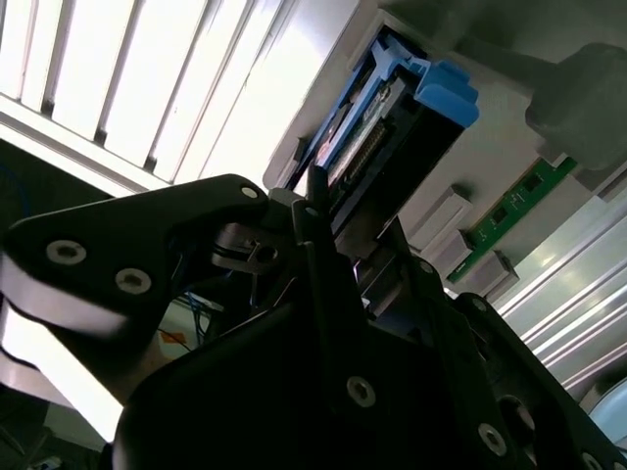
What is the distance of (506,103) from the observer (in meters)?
0.241

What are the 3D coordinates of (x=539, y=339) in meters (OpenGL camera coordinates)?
(0.208, -0.098, -0.352)

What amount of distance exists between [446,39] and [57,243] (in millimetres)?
232

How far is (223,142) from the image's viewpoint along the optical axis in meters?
0.279

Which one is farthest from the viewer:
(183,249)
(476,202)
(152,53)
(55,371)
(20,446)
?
(20,446)

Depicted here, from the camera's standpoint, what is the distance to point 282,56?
0.245 meters

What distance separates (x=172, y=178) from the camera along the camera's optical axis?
29.8 cm

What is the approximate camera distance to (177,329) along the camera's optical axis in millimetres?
1326

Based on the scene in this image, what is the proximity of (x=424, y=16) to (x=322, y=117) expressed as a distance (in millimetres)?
83

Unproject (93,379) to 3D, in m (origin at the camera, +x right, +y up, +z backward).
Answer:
(-0.037, -0.025, -0.065)

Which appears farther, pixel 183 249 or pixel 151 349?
pixel 183 249

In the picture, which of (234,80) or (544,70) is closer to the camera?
(544,70)

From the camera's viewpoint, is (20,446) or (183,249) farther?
(20,446)

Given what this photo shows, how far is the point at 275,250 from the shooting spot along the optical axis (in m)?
0.117

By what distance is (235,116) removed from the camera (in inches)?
10.54

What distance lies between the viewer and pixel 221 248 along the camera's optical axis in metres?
0.110

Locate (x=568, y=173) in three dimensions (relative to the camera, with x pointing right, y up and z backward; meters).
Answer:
(0.156, 0.036, -0.234)

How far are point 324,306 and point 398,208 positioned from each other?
0.055 metres

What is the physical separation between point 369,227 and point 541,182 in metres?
0.177

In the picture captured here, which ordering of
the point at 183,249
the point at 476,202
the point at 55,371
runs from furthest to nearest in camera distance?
the point at 476,202, the point at 183,249, the point at 55,371

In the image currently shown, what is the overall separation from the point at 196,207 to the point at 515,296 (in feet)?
1.026

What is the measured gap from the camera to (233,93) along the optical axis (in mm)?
260

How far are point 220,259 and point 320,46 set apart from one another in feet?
0.595
